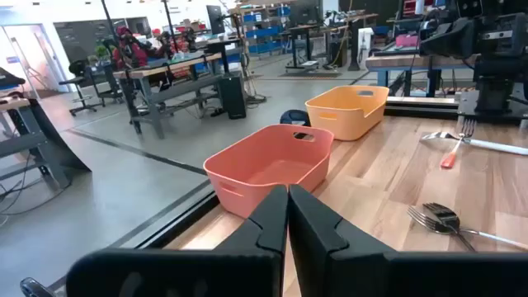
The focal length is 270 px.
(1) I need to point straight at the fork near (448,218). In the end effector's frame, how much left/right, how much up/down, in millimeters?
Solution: Right 219 mm, then down 138 mm.
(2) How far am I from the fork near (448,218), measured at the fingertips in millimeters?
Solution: 320 mm.
